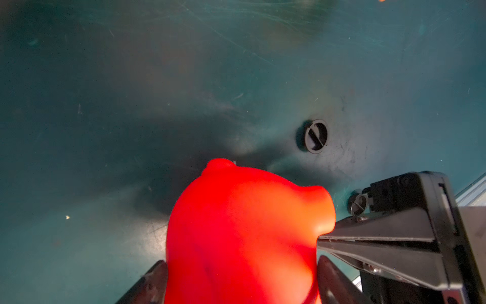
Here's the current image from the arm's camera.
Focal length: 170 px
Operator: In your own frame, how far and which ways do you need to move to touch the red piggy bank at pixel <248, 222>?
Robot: 0.2 inches to the right, 0.8 inches up, 0.1 inches forward
